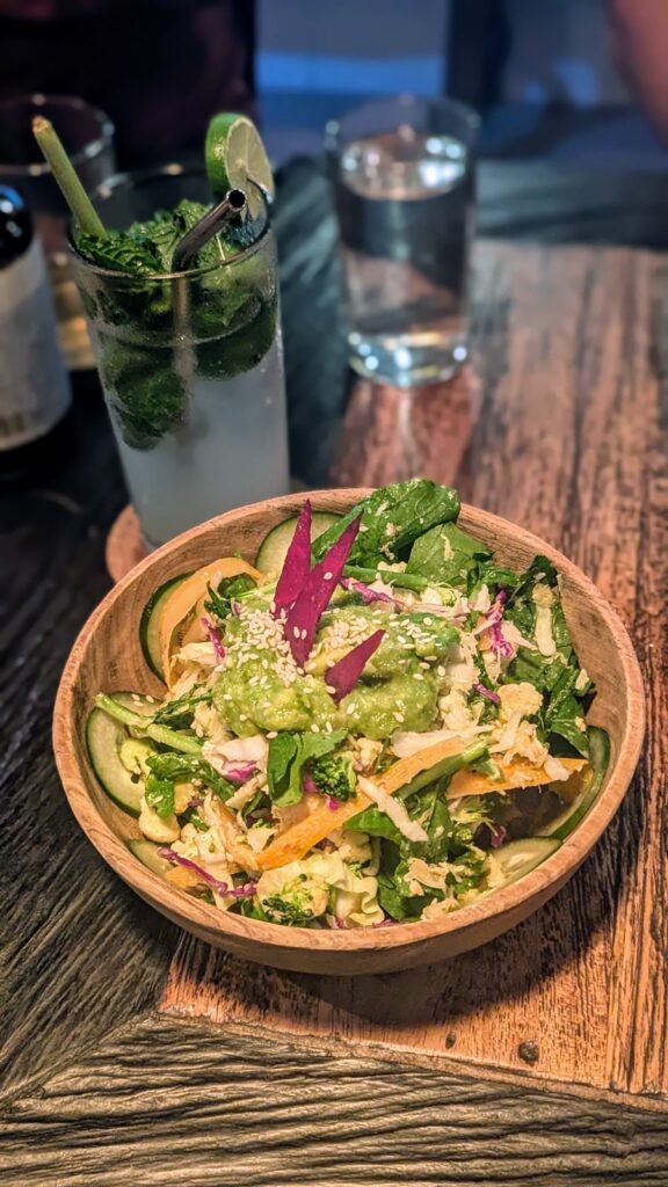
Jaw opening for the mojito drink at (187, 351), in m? 0.07 meters
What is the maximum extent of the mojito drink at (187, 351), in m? 0.14 meters
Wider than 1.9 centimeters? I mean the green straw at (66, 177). No
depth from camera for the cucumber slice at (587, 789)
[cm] 57 centimeters
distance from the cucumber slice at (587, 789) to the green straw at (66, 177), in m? 0.30 meters
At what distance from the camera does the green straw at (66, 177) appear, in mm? 628 millimeters
